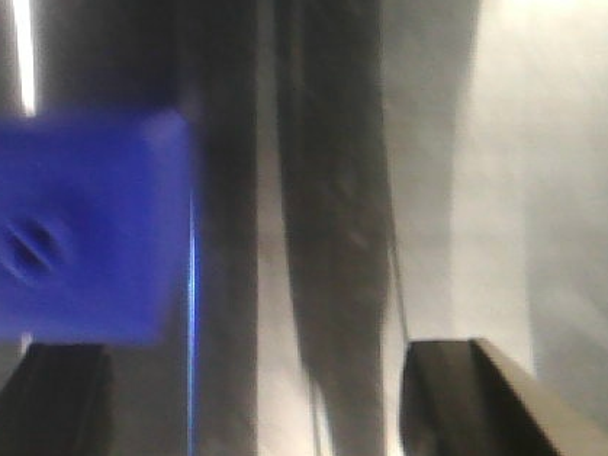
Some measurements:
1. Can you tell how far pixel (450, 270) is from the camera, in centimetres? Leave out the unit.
22.6
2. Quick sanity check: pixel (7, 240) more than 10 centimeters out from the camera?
Yes.
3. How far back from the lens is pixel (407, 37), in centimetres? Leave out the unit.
21.1
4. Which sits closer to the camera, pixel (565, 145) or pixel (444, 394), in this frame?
pixel (444, 394)
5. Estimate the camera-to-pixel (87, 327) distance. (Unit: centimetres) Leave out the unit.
15.0
